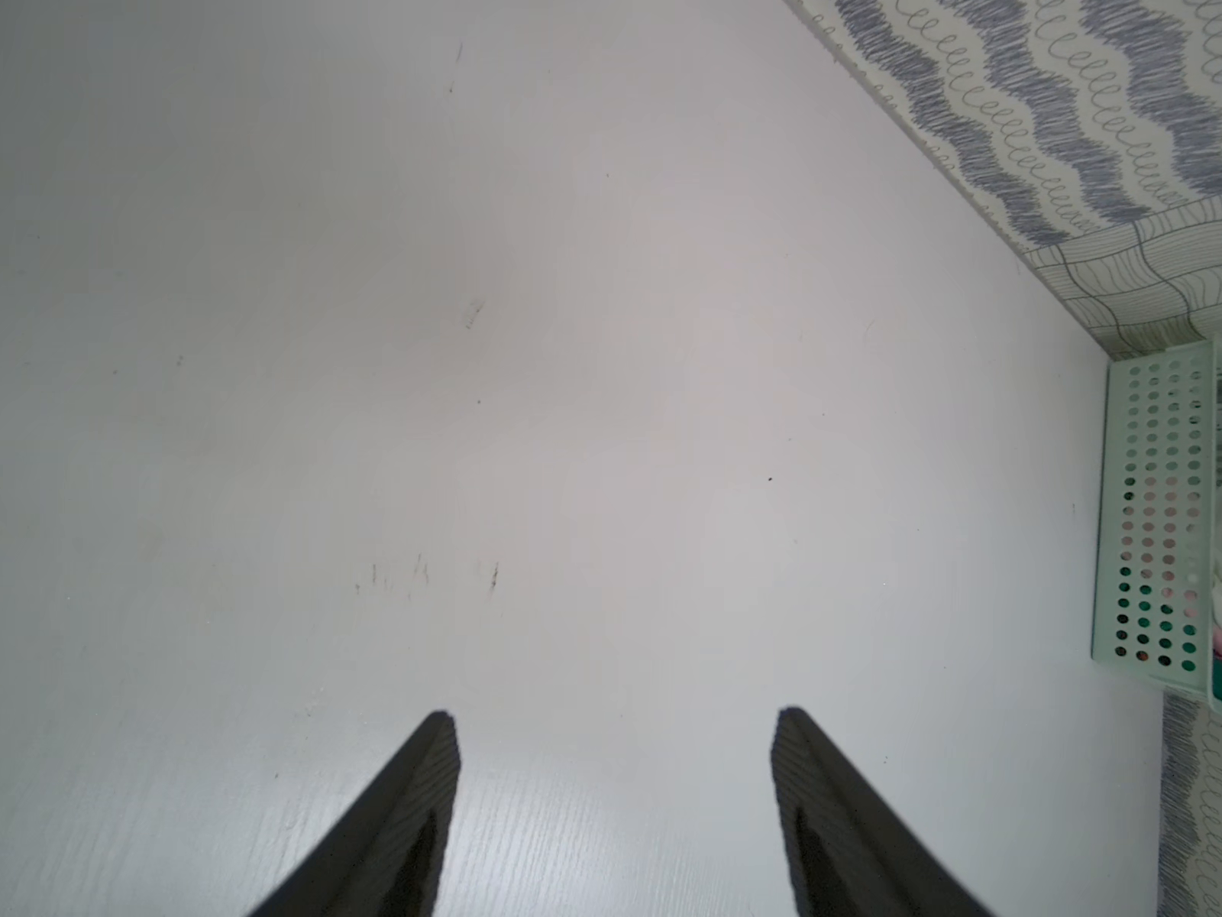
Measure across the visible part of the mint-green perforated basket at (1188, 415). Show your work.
Actual size ≈ 31.6 cm
Edge pixels: (1175, 689), (1196, 343)
Size in pixels = √((1196 − 1175)² + (689 − 343)²) = 347 px
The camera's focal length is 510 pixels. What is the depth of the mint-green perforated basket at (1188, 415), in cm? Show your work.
Depth = focal length × actual size / size in pixels = 510 × 31.6 / 347 = 46.4 cm
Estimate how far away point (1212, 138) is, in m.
0.376
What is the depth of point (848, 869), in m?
0.067
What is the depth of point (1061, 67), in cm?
36.1
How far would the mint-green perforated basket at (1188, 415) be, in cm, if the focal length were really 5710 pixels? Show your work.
Depth = focal length × actual size / size in pixels = 5710 × 31.6 / 347 = 520.0 cm
